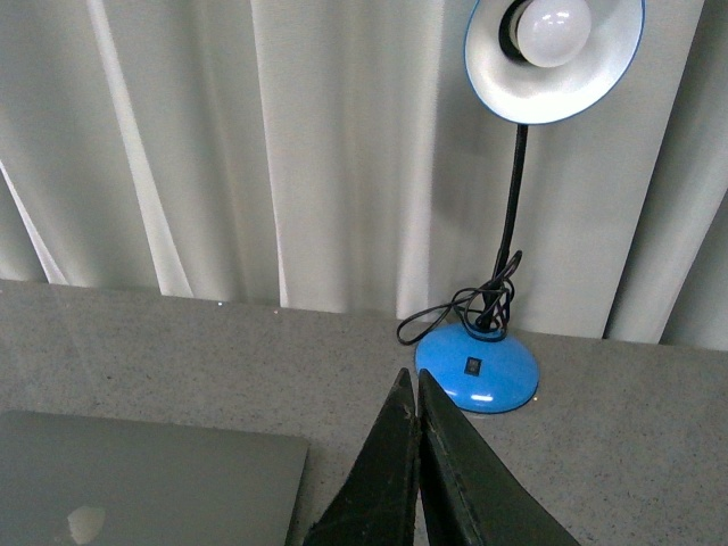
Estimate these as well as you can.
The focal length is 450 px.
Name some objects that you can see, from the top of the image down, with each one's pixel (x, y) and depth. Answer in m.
1. blue desk lamp: [528, 61], 0.340 m
2. white curtain: [327, 155], 0.491 m
3. gray laptop: [65, 480], 0.377 m

